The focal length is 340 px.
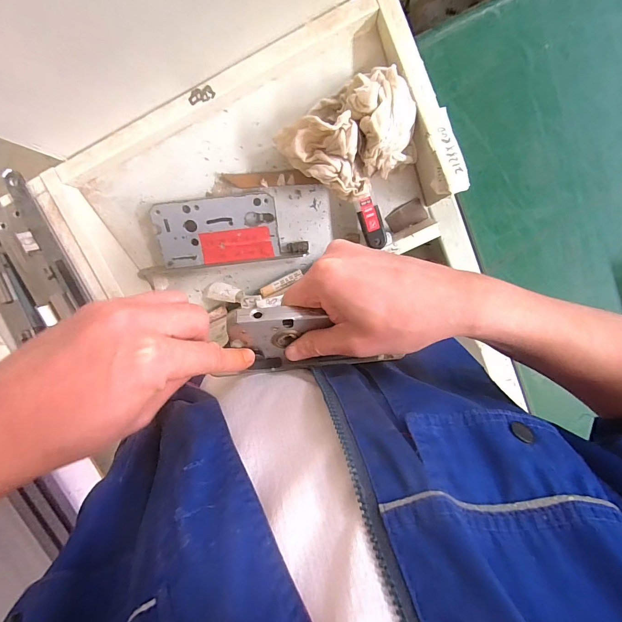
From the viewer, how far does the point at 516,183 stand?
588mm

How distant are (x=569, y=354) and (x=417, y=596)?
0.171 meters

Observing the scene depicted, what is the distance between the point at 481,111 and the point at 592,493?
58.5 cm

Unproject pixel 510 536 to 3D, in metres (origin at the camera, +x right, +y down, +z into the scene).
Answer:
(0.092, 0.104, 0.154)

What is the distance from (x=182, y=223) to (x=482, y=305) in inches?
13.15

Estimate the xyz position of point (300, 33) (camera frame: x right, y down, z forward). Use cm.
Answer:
(-1.0, -26.6, 33.6)

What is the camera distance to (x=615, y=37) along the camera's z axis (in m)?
0.548

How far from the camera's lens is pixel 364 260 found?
0.224 m

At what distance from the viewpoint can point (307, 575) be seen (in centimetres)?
16.2

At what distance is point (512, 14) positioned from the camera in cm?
54.8

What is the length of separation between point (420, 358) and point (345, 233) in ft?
0.624

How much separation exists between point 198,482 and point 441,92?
0.633 meters

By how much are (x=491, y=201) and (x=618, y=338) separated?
0.448 m

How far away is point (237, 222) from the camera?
406 millimetres

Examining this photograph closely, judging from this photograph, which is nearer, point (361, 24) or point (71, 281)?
point (361, 24)

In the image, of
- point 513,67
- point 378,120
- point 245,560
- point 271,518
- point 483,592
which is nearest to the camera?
point 483,592

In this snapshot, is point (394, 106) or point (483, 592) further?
point (394, 106)

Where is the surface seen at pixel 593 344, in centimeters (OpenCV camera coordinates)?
(17.8, 2.1, 21.5)

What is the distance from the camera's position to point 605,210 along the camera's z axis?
0.593 meters

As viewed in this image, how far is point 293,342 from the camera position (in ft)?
0.865

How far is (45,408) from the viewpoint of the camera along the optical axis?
0.541ft

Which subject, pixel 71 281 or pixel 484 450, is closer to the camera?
pixel 484 450

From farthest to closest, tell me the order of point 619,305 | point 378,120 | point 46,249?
point 619,305, point 46,249, point 378,120
